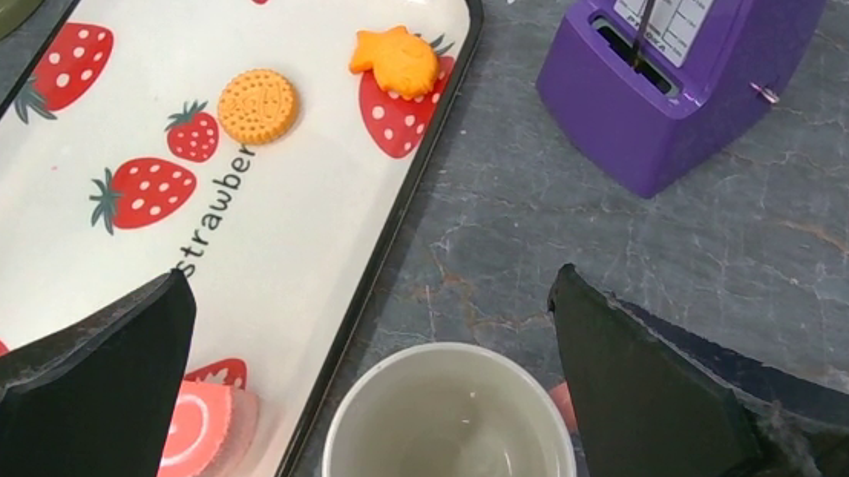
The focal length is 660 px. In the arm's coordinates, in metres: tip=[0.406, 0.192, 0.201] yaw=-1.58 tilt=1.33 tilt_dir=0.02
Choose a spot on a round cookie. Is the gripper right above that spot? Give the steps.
Round cookie: pixel (258, 100)
Where the gripper would land: (404, 369)
Error right in the image ≈ -0.090 m
Error up in the image ≈ 0.175 m
Image right, in the arm's axes = (cos(yaw), sin(yaw)) = (cos(-1.58), sin(-1.58)) = (-0.009, -1.000)
Image up, in the arm's axes = (-sin(yaw), cos(yaw)) = (1.000, -0.009)
Move = error right × image right + error up × image up = -0.090 × (-0.009, -1.000) + 0.175 × (1.000, -0.009) = (0.176, 0.088) m
New position = tip + move = (0.406, 0.192) + (0.176, 0.088) = (0.582, 0.280) m
Distance to move = √(0.176² + 0.088²) = 0.197 m
Lined up (within 0.02 m)? 0.197 ≥ 0.02, so no
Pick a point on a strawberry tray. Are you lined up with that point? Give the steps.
Strawberry tray: pixel (103, 192)
Where the gripper would land: (404, 369)
Error right in the image ≈ -0.184 m
Error up in the image ≈ 0.127 m
Image right, in the arm's axes = (cos(yaw), sin(yaw)) = (cos(-1.58), sin(-1.58)) = (-0.009, -1.000)
Image up, in the arm's axes = (-sin(yaw), cos(yaw)) = (1.000, -0.009)
Move = error right × image right + error up × image up = -0.184 × (-0.009, -1.000) + 0.127 × (1.000, -0.009) = (0.129, 0.183) m
New position = tip + move = (0.406, 0.192) + (0.129, 0.183) = (0.535, 0.375) m
Distance to move = √(0.129² + 0.183²) = 0.224 m
Lined up (within 0.02 m)? 0.224 ≥ 0.02, so no
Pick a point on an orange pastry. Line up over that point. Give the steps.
Orange pastry: pixel (393, 54)
Where the gripper would land: (404, 369)
Error right in the image ≈ -0.010 m
Error up in the image ≈ 0.195 m
Image right, in the arm's axes = (cos(yaw), sin(yaw)) = (cos(-1.58), sin(-1.58)) = (-0.009, -1.000)
Image up, in the arm's axes = (-sin(yaw), cos(yaw)) = (1.000, -0.009)
Move = error right × image right + error up × image up = -0.010 × (-0.009, -1.000) + 0.195 × (1.000, -0.009) = (0.195, 0.008) m
New position = tip + move = (0.406, 0.192) + (0.195, 0.008) = (0.601, 0.200) m
Distance to move = √(0.195² + 0.008²) = 0.195 m
Lined up before the move (within 0.02 m)? 0.195 ≥ 0.02, so no
